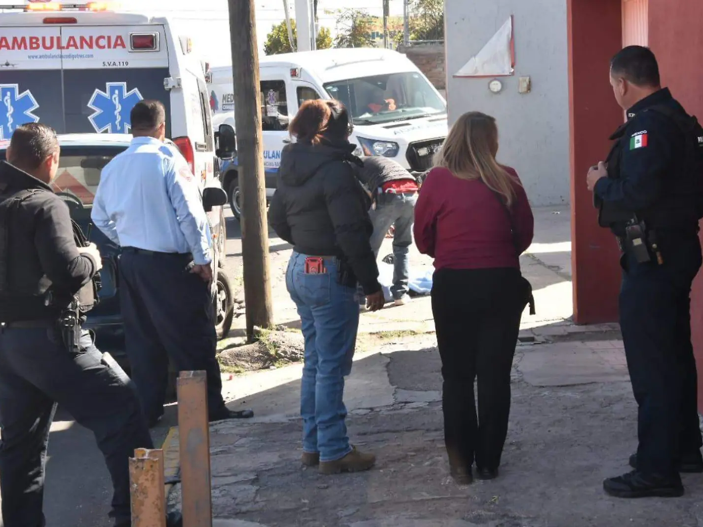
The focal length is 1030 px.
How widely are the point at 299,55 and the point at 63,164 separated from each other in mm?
9870

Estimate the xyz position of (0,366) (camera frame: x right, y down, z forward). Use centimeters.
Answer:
(-143, 42, 416)

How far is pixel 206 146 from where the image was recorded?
11.4 m

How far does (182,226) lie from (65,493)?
1615mm

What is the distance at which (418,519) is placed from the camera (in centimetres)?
447

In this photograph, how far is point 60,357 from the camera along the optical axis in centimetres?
412

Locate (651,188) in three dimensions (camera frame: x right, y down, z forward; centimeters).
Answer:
(124, -31, 426)

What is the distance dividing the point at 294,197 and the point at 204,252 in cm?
115

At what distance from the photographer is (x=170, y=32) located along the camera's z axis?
992 centimetres

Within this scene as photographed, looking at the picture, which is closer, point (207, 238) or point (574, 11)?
point (207, 238)

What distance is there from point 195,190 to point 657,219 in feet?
9.21

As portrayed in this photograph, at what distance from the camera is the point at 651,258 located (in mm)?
4382

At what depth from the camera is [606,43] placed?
780 centimetres

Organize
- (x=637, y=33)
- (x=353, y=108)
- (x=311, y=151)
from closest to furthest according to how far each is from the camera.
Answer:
(x=311, y=151) < (x=637, y=33) < (x=353, y=108)

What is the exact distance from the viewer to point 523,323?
8.42m

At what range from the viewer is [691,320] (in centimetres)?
573

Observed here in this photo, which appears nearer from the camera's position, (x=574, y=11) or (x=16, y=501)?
(x=16, y=501)

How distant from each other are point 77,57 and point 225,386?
4312 mm

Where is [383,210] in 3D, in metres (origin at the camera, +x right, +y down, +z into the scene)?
(0.30, -0.48, 9.40)

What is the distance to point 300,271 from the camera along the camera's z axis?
196 inches

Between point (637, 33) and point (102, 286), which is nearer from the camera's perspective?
point (102, 286)

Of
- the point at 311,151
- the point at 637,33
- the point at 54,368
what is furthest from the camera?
the point at 637,33

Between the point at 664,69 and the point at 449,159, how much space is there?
187cm
